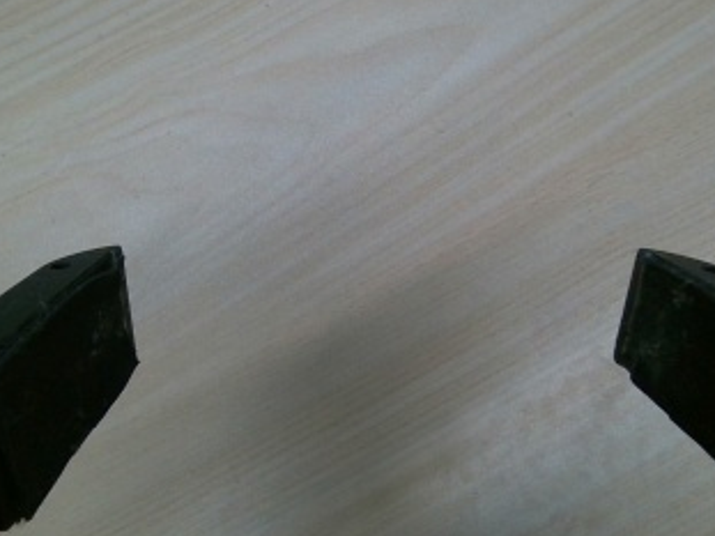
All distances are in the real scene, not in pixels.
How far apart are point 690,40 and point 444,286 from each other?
110 mm

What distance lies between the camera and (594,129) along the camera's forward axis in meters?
0.154

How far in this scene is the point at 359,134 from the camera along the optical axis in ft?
0.503

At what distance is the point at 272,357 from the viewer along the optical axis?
14.5 centimetres

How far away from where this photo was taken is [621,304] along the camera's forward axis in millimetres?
147

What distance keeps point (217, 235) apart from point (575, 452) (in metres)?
0.121

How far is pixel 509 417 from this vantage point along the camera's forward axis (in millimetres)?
143

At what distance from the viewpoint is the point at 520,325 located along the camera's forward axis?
0.480 ft

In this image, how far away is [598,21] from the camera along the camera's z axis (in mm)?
158

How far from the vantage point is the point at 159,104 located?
0.506ft

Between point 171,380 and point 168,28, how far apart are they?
111 mm

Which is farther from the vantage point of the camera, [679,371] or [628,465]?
[628,465]

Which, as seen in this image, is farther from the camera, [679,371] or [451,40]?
[451,40]

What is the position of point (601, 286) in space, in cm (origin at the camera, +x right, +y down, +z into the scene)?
(7.1, 0.5, 14.8)

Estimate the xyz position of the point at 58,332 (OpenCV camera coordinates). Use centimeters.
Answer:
(-4.3, 0.9, 7.0)

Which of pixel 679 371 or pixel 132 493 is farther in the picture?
pixel 132 493

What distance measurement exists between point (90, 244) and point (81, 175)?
0.022 m

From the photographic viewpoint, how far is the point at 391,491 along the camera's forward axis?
14.0cm

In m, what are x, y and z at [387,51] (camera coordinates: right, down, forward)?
(0.009, -0.068, 0.157)

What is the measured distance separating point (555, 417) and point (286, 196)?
101 mm

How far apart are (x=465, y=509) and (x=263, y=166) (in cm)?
11.5
